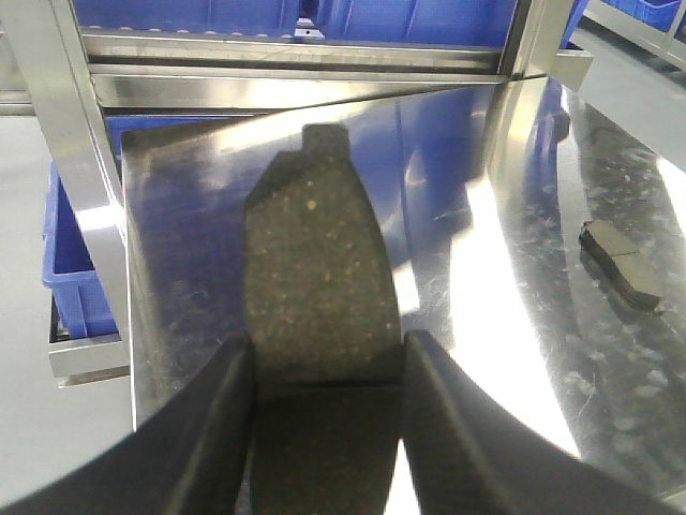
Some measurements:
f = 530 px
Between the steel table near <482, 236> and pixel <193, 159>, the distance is thirty-three centimetres.
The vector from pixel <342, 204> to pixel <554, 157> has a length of fifty-nine centimetres.
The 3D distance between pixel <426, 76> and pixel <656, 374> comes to fifty centimetres.
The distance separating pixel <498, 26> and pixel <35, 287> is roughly one hundred twenty-four centimetres.
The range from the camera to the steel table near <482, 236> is fifty-two centimetres.
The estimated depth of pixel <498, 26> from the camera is eighty-two centimetres.
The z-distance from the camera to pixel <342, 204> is eleven centimetres.
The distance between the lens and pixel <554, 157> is sixty-three centimetres.
